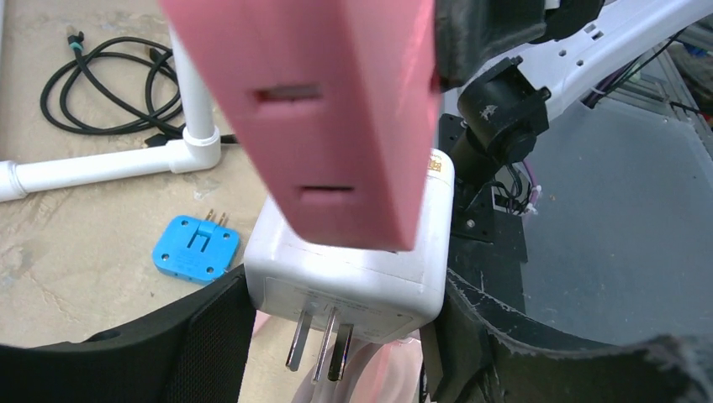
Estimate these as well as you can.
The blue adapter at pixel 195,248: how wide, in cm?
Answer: 6.5 cm
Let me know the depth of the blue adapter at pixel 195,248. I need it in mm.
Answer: 322 mm
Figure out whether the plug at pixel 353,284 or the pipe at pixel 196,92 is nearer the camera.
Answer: the plug
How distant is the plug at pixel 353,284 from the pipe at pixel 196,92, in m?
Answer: 0.272 m
